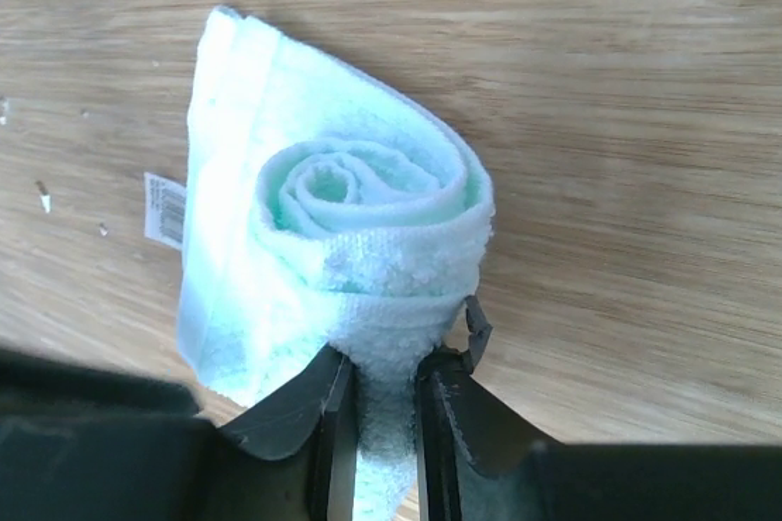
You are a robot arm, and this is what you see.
How far should the hand move laterally to line up with the towel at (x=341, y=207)? Measure in mm. Roughly is fine.
Answer: left by 9 millimeters
